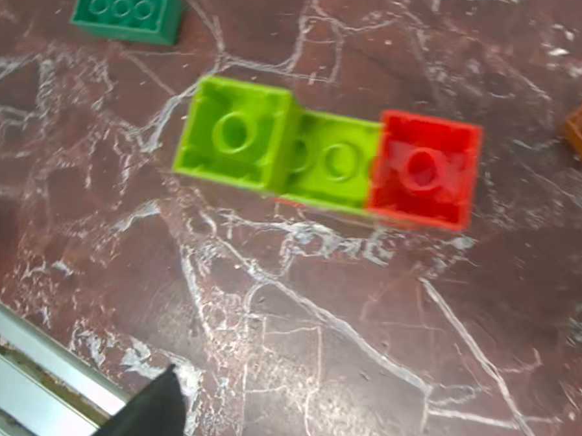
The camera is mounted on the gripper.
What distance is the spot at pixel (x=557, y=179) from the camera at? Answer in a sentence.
In this image, the depth of the spot at pixel (x=557, y=179) is roughly 25.0 cm.

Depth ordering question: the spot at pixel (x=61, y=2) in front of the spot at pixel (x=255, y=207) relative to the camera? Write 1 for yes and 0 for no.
0

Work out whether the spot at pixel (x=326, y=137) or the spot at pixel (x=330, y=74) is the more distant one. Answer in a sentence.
Comparing the spot at pixel (x=326, y=137) with the spot at pixel (x=330, y=74), the object at greater depth is the spot at pixel (x=330, y=74).

